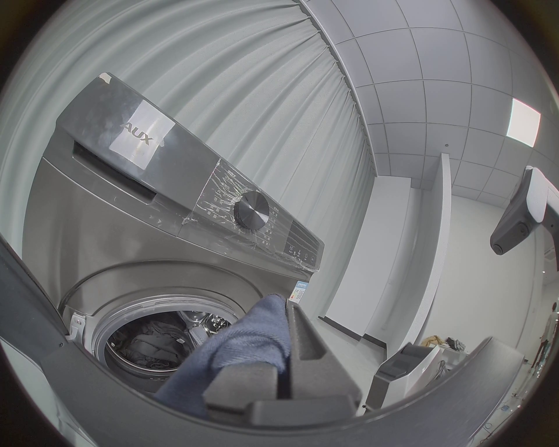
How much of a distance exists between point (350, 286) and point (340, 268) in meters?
0.433

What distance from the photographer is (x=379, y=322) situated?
6.140 feet

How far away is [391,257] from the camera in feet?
6.996

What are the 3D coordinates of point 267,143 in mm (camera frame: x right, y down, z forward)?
(-77, -500, 881)

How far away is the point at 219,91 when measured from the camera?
0.583 meters

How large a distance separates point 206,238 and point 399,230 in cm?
297.4

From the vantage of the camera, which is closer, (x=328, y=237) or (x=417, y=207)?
(x=328, y=237)

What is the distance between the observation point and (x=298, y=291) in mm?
402

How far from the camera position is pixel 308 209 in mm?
1272

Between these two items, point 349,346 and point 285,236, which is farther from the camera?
point 349,346

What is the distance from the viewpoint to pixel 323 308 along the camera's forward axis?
211.8cm

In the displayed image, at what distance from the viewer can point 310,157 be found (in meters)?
1.179

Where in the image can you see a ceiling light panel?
(522, 121)

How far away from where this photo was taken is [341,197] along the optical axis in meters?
1.701

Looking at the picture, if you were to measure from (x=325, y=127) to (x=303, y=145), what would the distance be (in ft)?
1.355

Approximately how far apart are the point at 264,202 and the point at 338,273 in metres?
2.303

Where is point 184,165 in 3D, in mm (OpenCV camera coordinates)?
(-118, -73, 162)
